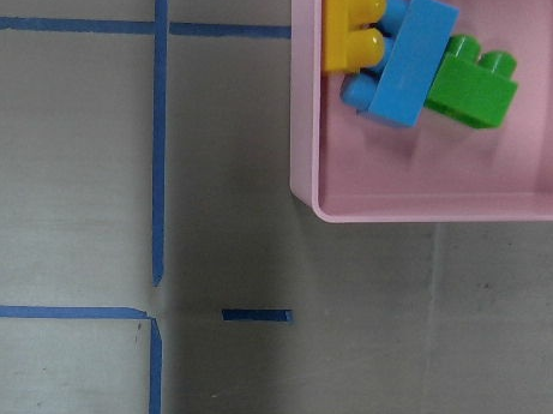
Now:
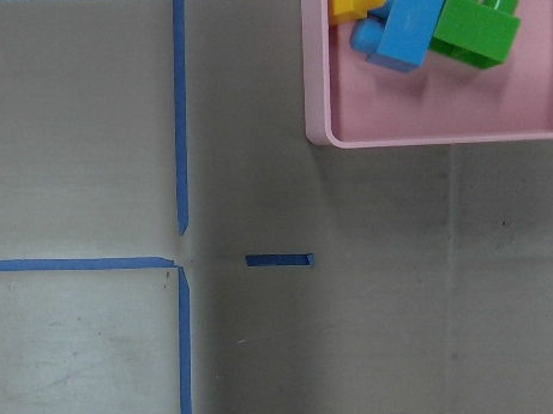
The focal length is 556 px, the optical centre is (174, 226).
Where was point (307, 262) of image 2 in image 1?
[285, 318]
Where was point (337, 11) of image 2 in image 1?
[330, 66]
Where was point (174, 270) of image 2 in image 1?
[147, 322]
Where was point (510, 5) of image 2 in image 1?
[508, 68]
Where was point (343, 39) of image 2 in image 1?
[333, 90]
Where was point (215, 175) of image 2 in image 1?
[193, 226]
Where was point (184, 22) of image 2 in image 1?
[166, 62]
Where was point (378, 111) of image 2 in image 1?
[366, 166]
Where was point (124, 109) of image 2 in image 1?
[99, 152]
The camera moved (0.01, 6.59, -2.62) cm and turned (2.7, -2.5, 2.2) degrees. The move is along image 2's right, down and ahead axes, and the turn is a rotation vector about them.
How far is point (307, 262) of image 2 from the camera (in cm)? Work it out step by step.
Same point in image 1: (285, 318)
Lens distortion: small
Corrected for the turn = (285, 318) rotated by (-2.7, 2.5, -2.2) degrees = (316, 341)
Parallax in y = 341 - 262 = 79 px
Pixels from centre = 341 - 226 = 115 px
Depth = (focal length × move down - pixels from centre × move ahead) / parallax = (556 × 6.59 - 115 × (-2.62)) / 79 = (3664.04 - (-301.3)) / 79 = 3965.34 / 79 = 50.2 cm
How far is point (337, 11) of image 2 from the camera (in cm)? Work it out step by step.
Same point in image 1: (330, 66)
Lens distortion: small
Corrected for the turn = (330, 66) rotated by (-2.7, 2.5, -2.2) degrees = (349, 86)
Parallax in y = 86 - 11 = 75 px
Pixels from centre = 86 - 226 = -140 px
Depth = (focal length × move down - pixels from centre × move ahead) / parallax = (556 × 6.59 - (-140) × (-2.62)) / 75 = (3664.04 - 366.8) / 75 = 3297.24 / 75 = 44.0 cm
